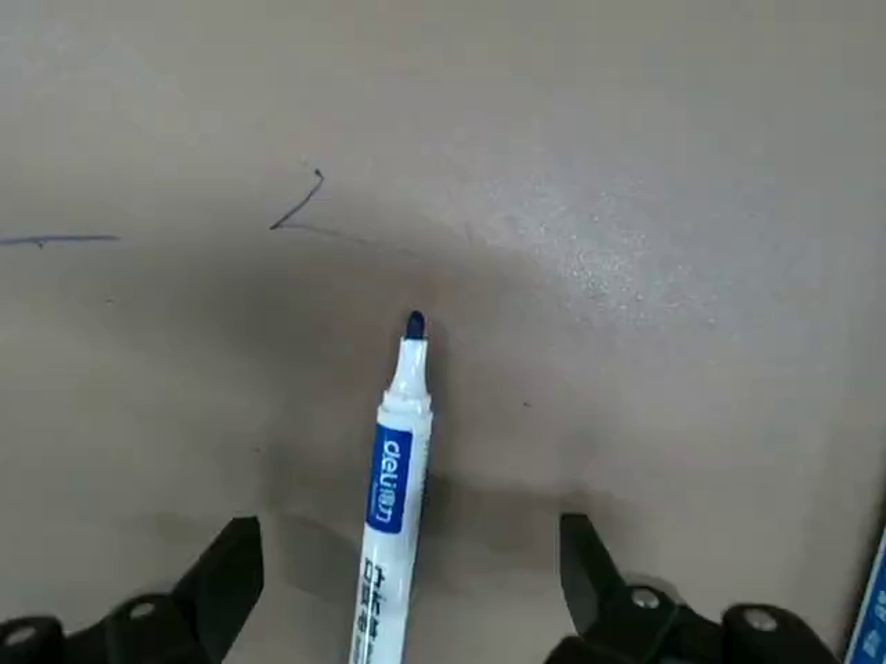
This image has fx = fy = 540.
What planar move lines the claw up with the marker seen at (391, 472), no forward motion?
left by 0.5cm, up by 2.1cm

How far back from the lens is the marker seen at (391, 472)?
13.9cm

